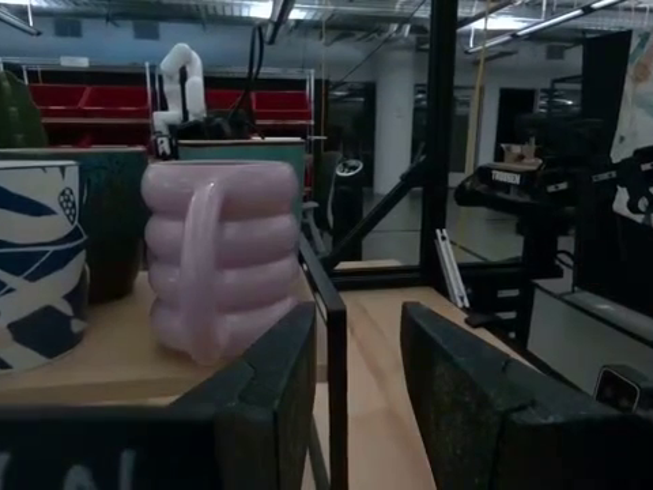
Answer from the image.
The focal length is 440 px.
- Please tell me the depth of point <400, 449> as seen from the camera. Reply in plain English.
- Along the camera's viewing axis, point <400, 449> is 38.6 cm out.
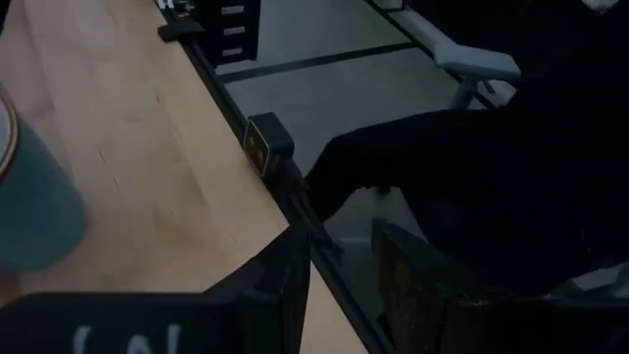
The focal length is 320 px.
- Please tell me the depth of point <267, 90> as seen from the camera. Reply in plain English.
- Along the camera's viewing axis, point <267, 90> is 166.3 cm out.
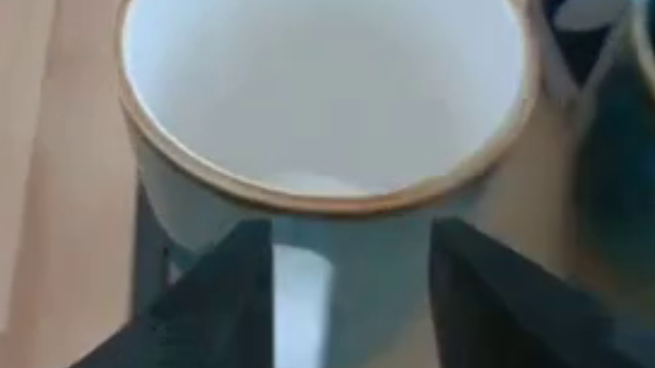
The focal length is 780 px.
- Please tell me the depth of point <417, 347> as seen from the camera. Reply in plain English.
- Along the camera's viewing axis, point <417, 347> is 26.1 cm out.
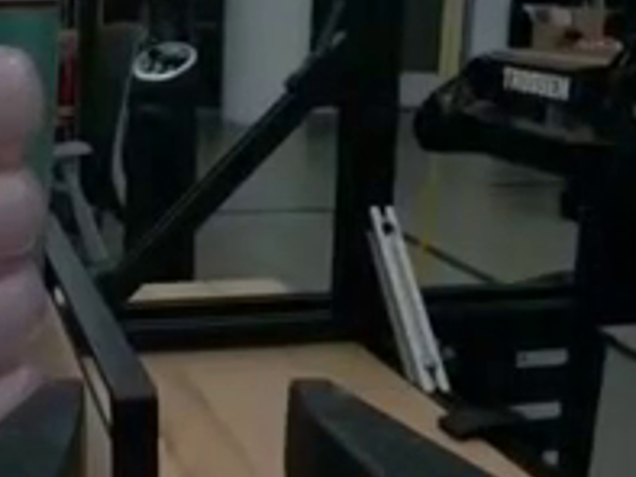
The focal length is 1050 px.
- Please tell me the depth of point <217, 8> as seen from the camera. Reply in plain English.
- Along the camera's viewing axis, point <217, 8> is 484.0 cm out.
